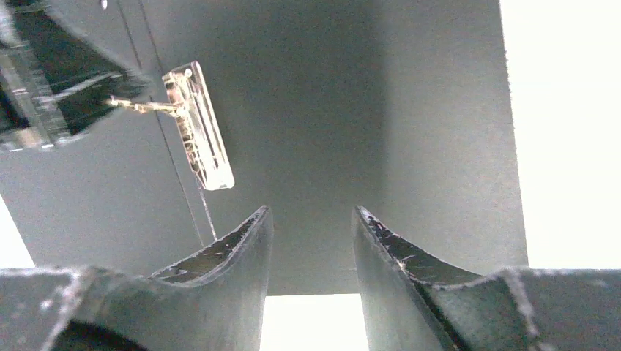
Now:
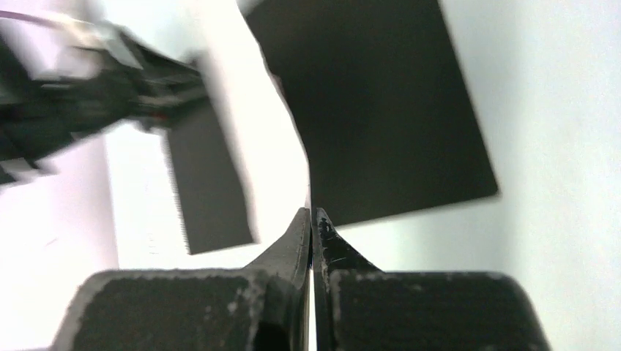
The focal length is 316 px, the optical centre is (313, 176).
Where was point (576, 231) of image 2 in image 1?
out of view
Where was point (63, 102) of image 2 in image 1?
out of view
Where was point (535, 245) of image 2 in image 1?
[589, 189]
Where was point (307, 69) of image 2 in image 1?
out of view
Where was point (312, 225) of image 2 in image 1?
on the gripper
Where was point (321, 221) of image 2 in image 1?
on the gripper
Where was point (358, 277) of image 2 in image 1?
on the gripper
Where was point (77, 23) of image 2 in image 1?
out of view
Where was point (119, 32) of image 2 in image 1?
out of view
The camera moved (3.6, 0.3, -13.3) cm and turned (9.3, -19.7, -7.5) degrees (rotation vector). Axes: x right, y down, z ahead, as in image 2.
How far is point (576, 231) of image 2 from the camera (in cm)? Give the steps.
In image 1: out of view, so can't triangulate
Depth by eye: about 23.1 cm
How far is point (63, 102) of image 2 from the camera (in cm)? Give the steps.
In image 1: out of view, so can't triangulate
Depth by eye: about 29.5 cm
